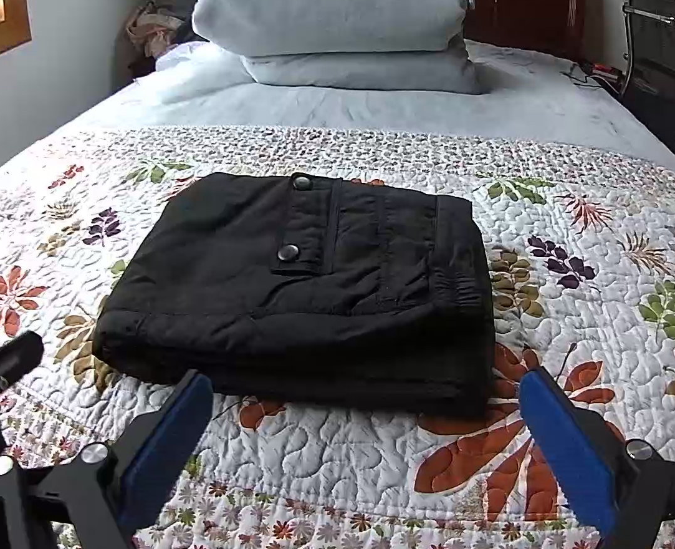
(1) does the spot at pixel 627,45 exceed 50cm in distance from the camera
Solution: yes
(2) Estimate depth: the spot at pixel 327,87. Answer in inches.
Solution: 36.2in
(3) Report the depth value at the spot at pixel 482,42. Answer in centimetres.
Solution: 148.5cm
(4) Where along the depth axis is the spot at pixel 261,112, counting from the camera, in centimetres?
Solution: 81.6cm
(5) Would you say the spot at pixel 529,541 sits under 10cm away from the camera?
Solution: no
